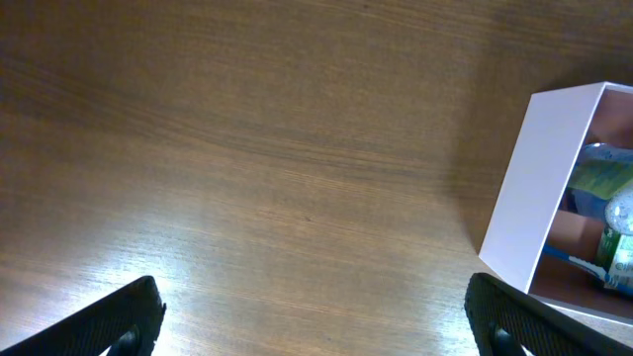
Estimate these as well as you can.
* **the toothbrush z distance from camera:** 0.34 meters
* **the toothbrush left-right offset:** right: 0.31 meters
